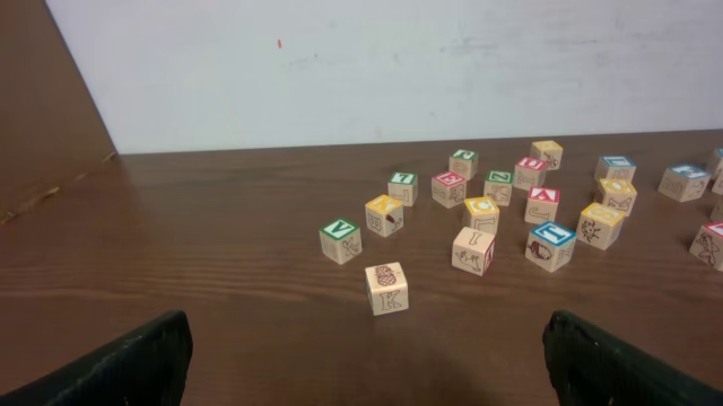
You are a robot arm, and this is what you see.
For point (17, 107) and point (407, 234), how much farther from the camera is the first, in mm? 119
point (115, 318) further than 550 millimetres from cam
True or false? False
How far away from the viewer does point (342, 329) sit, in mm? 297
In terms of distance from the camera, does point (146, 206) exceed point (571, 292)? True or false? True
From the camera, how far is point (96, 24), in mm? 567
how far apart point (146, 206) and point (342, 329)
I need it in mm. 362
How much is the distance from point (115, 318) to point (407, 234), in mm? 289
